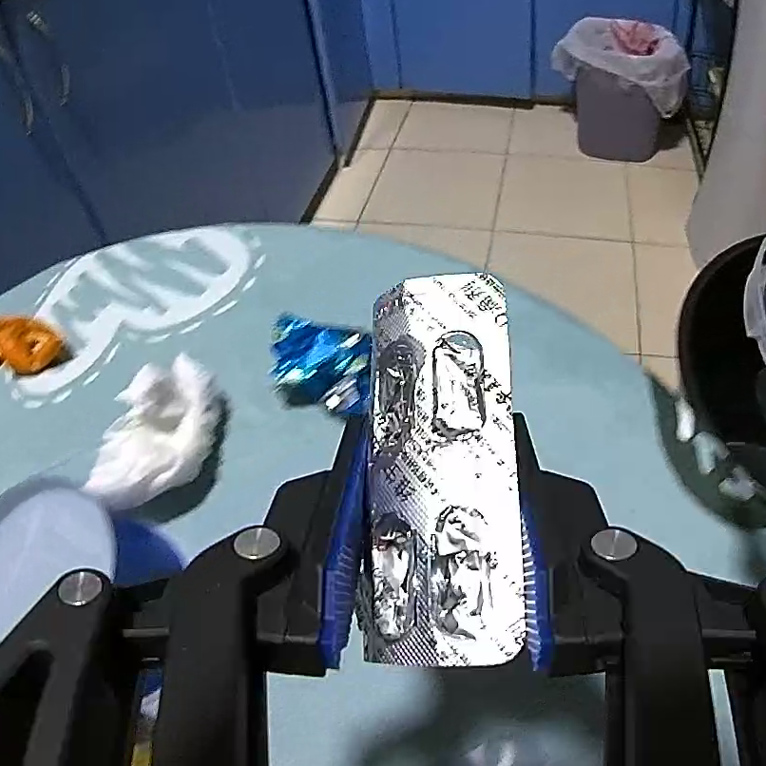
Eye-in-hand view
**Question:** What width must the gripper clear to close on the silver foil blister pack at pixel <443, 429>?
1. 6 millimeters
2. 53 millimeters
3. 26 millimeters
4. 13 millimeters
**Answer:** 3

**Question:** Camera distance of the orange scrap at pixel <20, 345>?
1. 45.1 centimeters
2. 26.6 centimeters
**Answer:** 2

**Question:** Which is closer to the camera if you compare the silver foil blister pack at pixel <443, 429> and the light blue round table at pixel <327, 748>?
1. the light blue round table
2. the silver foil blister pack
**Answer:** 2

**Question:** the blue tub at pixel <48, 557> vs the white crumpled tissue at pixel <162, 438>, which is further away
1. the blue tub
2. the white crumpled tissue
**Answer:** 2

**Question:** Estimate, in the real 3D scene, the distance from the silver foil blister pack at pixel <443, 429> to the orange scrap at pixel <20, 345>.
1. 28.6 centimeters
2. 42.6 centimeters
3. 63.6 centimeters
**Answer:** 1

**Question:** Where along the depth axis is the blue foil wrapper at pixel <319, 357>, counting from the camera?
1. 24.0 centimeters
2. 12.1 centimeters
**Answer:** 1

